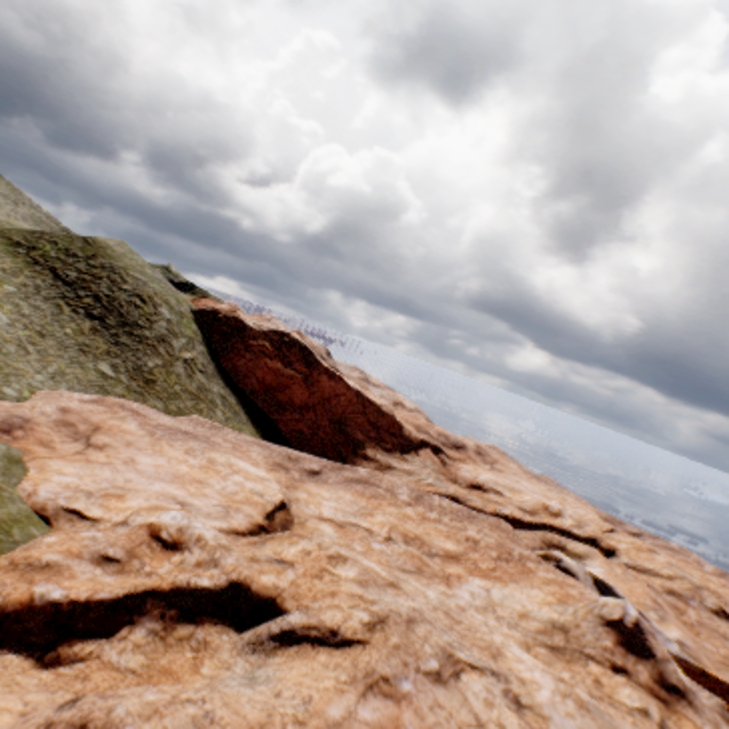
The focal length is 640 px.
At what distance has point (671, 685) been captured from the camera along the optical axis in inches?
1328

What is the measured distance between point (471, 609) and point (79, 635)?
20.4 meters

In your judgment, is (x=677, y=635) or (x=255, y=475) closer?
(x=255, y=475)

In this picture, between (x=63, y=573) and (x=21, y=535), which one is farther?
(x=21, y=535)

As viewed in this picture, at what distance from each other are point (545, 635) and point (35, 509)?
25079mm

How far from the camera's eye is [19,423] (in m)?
28.7

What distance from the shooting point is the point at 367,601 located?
24.5m

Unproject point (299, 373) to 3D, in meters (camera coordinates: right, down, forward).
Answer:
(-6.21, 0.71, 57.92)

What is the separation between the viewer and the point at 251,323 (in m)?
58.1

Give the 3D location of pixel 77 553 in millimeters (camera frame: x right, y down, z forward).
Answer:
(-10241, 6661, 22105)

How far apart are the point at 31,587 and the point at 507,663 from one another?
18.5 metres

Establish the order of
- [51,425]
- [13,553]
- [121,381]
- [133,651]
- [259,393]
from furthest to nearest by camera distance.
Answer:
[259,393], [121,381], [51,425], [13,553], [133,651]

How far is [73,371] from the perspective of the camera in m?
38.7

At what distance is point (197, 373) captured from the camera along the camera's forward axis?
164 feet

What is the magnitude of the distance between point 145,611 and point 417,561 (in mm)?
19301

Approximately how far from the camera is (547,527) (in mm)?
57046

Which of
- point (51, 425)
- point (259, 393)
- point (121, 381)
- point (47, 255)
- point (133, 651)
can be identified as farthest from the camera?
point (259, 393)

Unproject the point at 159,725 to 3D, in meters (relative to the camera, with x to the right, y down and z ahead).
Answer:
(-4.76, 8.18, 14.78)

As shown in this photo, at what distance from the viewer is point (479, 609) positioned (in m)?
34.8

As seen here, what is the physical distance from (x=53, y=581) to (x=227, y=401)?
102 feet

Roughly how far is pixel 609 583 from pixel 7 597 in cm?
3676

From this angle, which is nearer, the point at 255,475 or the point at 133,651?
the point at 133,651

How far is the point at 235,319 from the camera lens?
5756cm
